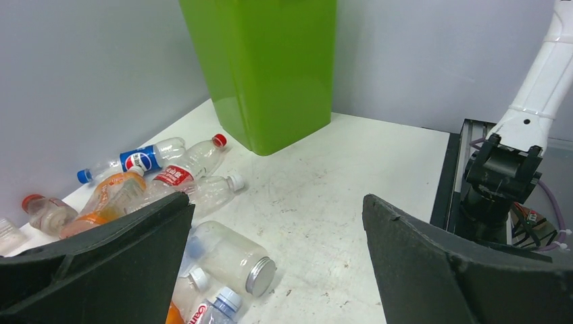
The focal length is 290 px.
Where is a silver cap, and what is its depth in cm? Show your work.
Pixel: (261, 276)
Opposite edges: (251, 293), (271, 259)
Span in pixels = √((271 − 251)² + (293 − 259)²) = 39 px
Real span ≈ 5.1 cm
Distance = focal length × real span / span in pixels = 290 × 5.1 / 39 = 37.9 cm
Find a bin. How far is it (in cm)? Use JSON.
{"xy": [263, 40], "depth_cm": 51.6}
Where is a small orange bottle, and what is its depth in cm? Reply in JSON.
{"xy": [120, 189], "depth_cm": 52.1}
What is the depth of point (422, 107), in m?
0.743
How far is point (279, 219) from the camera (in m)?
0.530
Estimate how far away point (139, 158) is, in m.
0.633
